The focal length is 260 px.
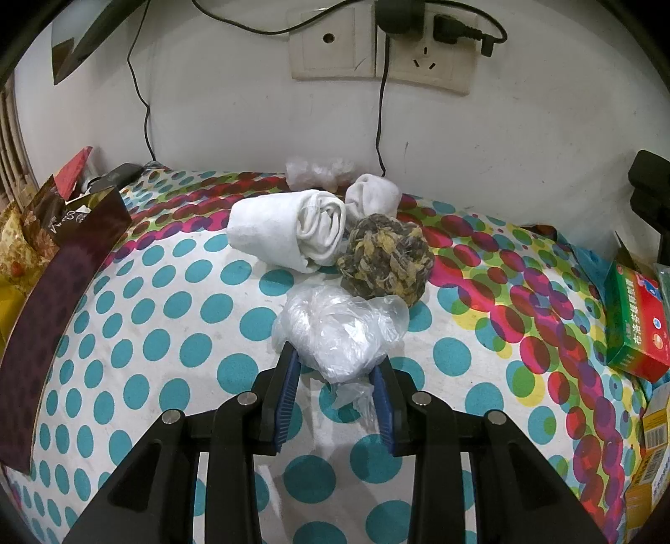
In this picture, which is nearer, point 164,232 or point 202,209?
point 164,232

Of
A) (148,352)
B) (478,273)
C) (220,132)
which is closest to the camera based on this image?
(148,352)

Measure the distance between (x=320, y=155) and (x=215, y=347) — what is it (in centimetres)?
22.2

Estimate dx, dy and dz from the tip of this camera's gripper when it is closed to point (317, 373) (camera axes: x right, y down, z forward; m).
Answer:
(-0.010, 0.010, 0.002)

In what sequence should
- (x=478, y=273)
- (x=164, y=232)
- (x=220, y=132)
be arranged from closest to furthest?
(x=478, y=273) < (x=164, y=232) < (x=220, y=132)

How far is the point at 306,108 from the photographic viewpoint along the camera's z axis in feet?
0.724

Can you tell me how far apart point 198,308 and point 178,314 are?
0.66 inches

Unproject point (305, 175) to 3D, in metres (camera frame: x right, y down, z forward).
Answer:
(-0.028, -0.103, 0.228)

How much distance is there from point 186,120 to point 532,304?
455 millimetres

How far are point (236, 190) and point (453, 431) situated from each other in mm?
296

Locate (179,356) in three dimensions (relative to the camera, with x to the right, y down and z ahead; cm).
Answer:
(-9.6, 4.5, 13.6)

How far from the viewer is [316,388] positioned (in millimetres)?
126

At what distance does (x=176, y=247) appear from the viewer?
20.5cm

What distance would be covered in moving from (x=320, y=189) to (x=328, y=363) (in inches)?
7.53

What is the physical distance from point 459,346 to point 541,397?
0.222 ft

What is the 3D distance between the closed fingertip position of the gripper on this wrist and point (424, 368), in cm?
4.9

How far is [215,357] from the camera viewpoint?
137 millimetres

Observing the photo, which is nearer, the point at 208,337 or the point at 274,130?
the point at 208,337

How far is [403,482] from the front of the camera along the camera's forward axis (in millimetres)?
91

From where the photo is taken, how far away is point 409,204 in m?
0.236

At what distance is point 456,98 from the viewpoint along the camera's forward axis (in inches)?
6.45

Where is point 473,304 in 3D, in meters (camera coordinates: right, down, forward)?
(0.094, 0.013, 0.157)

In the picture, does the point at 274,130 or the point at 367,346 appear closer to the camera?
the point at 367,346

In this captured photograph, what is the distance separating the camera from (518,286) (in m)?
0.165

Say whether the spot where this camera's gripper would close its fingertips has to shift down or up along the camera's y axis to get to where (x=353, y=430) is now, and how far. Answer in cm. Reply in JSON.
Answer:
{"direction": "down", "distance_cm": 3.4}

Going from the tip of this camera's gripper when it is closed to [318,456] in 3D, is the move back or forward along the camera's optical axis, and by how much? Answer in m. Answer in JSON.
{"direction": "back", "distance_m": 0.027}

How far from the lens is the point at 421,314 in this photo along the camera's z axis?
0.153 metres
